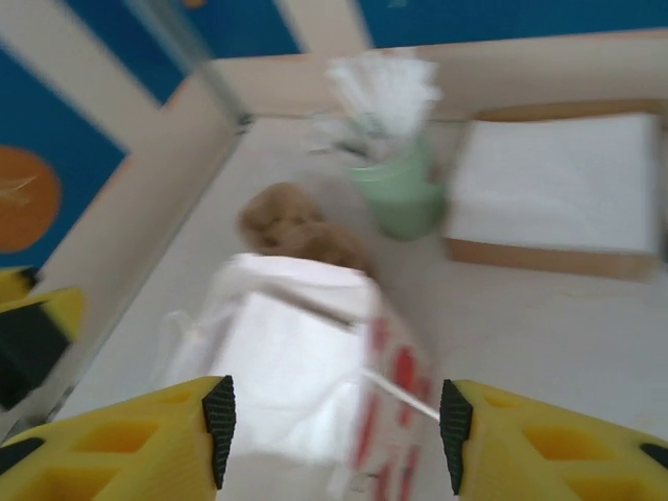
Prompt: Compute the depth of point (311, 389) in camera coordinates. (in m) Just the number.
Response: 0.326

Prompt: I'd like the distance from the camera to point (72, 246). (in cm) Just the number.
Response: 71.9

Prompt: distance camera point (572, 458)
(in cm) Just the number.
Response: 7.0

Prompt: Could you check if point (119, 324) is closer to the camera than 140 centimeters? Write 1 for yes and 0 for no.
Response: 1

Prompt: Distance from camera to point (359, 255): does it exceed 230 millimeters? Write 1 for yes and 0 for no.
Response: 1

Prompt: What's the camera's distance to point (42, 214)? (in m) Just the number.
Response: 0.669

